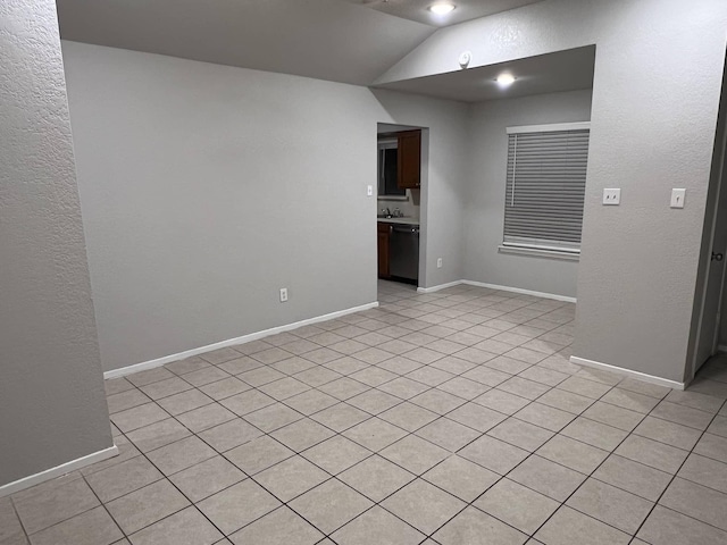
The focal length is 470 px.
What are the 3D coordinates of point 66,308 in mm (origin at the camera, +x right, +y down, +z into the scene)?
(-1404, 169, 2213)

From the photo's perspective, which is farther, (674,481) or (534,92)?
(534,92)

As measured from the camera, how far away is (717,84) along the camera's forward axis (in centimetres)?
271

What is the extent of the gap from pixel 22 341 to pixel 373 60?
136 inches

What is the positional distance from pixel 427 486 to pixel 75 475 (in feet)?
5.56

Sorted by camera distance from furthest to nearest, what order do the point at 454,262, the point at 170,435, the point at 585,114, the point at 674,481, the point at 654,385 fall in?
the point at 454,262 > the point at 585,114 > the point at 654,385 > the point at 170,435 > the point at 674,481

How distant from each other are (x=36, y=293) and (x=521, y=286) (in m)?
5.02

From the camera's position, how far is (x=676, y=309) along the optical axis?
9.98 feet

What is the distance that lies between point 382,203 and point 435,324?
9.89 feet

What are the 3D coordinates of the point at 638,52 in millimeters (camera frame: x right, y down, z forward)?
(1747, -1394, 2969)

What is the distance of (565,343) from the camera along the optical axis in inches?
158

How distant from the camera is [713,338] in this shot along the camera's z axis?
3789 millimetres

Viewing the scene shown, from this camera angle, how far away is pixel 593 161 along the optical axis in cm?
327

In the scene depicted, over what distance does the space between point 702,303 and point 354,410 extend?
96.7 inches

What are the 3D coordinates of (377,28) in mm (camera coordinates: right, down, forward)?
(112, -1929, 3707)

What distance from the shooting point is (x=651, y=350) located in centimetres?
319

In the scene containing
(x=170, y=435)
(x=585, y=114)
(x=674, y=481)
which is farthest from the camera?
(x=585, y=114)

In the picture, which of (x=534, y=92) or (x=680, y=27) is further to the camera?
(x=534, y=92)

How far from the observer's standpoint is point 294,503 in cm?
205

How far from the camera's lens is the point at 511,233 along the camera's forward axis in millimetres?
5762

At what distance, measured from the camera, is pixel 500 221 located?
5828mm

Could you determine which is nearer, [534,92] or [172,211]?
[172,211]

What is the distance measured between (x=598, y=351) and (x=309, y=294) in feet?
8.33
